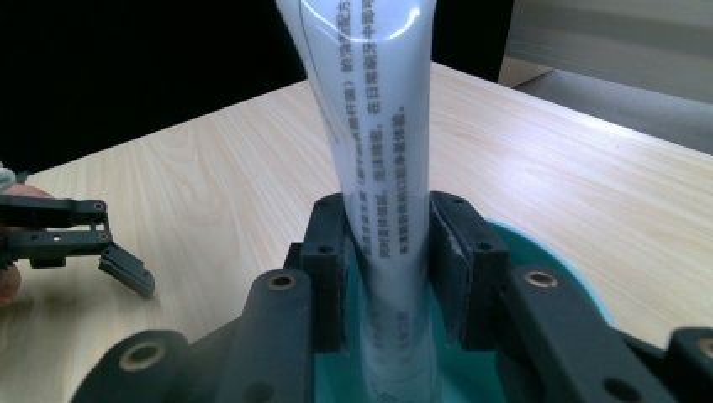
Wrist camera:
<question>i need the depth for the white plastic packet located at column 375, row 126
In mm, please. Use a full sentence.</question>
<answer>The distance from the camera to the white plastic packet located at column 375, row 126 comes out to 70 millimeters.</answer>
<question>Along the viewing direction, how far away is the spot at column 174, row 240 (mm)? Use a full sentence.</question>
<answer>The range from the camera to the spot at column 174, row 240 is 293 millimeters.</answer>
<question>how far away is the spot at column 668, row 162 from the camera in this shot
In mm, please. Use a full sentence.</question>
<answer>The z-distance from the camera to the spot at column 668, row 162 is 283 millimeters.</answer>
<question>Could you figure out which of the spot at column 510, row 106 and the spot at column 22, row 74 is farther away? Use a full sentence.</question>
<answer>Of the pair the spot at column 510, row 106 and the spot at column 22, row 74, the one farther out is the spot at column 22, row 74.</answer>
